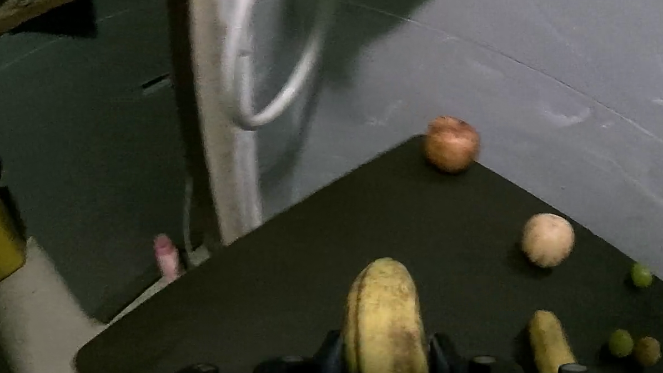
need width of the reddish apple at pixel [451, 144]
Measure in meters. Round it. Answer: roughly 0.06 meters
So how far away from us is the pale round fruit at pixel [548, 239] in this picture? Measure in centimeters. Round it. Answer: 36 centimeters from the camera.
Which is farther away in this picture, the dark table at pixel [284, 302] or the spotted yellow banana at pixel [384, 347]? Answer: It's the dark table.
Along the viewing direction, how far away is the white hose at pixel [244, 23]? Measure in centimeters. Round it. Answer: Roughly 35 centimeters from the viewpoint.
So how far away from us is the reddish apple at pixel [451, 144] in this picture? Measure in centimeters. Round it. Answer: 43 centimeters from the camera.
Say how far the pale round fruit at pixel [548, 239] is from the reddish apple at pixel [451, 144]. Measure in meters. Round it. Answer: They're about 0.15 meters apart.
